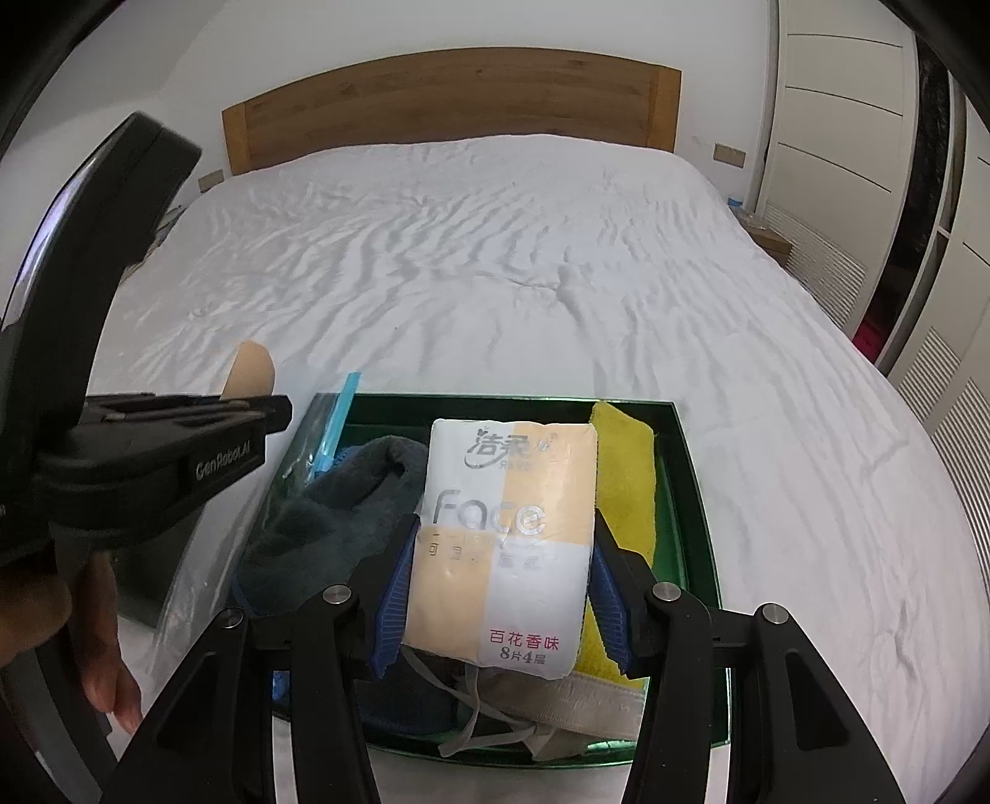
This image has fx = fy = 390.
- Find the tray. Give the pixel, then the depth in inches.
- (x=693, y=494), 8.6 inches
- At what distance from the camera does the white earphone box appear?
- I'd need a view that shows the white earphone box, and this one doesn't.
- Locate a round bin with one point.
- No round bin in view, so I can't say.
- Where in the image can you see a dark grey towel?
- (x=333, y=514)
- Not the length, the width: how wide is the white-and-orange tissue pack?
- 1.9 inches
